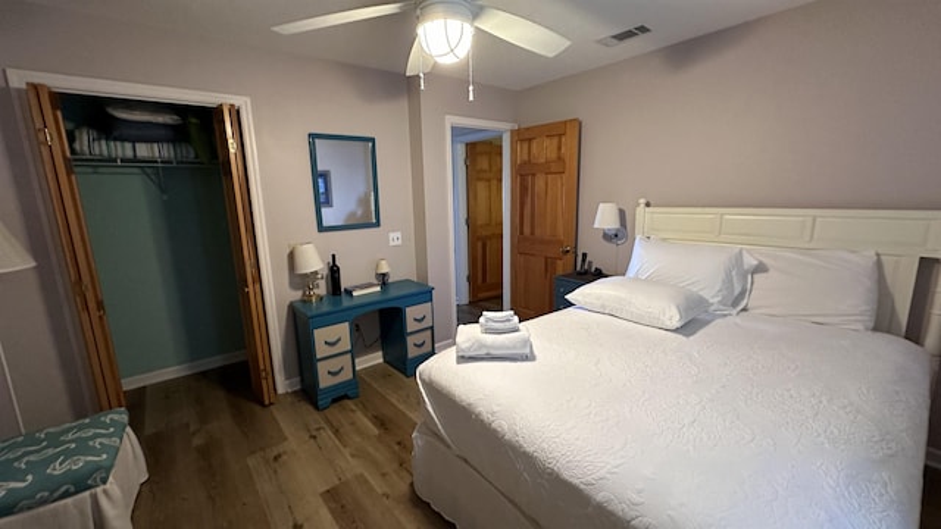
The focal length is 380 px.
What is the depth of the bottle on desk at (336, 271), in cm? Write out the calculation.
Edges: (333, 253), (336, 296)
Physical size ≈ 32.7 cm
Size in pixels = √((336 - 333)² + (296 - 253)²) = 43 px
Depth = focal length · physical size / size in pixels = 380 · 32.7 / 43 = 289.0 cm
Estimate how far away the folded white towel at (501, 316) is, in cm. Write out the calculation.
Edges: (479, 317), (517, 317)
Physical size ≈ 18.5 cm
Size in pixels = 517 - 479 = 38 px
Depth = focal length · physical size / size in pixels = 380 · 18.5 / 38 = 185.0 cm
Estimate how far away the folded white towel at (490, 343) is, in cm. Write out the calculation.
Edges: (455, 341), (532, 342)
Physical size ≈ 33.2 cm
Size in pixels = √((532 - 455)² + (342 - 341)²) = 77 px
Depth = focal length · physical size / size in pixels = 380 · 33.2 / 77 = 163.8 cm
